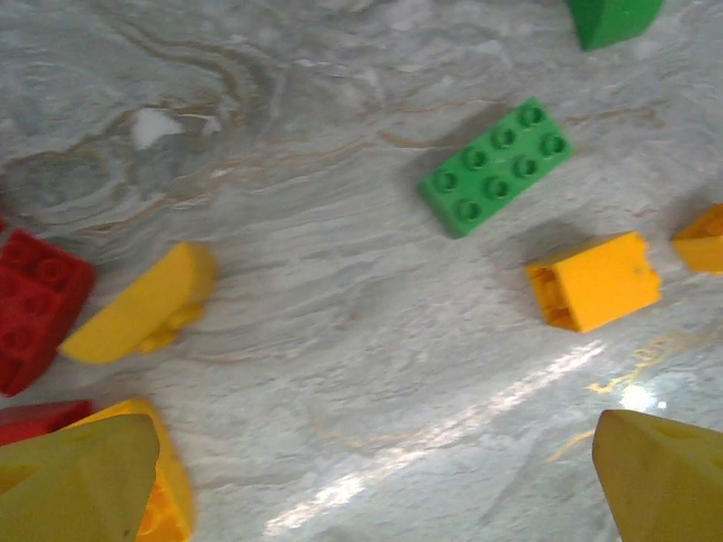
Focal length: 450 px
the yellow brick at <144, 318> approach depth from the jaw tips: 7.8 centimeters
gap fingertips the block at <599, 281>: 13.5 centimeters
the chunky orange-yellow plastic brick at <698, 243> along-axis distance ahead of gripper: 12.1 centimeters
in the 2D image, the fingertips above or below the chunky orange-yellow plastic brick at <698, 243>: below
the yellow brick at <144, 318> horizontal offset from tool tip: left 8.9 centimeters
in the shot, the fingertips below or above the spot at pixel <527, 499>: above
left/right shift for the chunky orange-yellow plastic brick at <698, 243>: right 15.0 centimeters
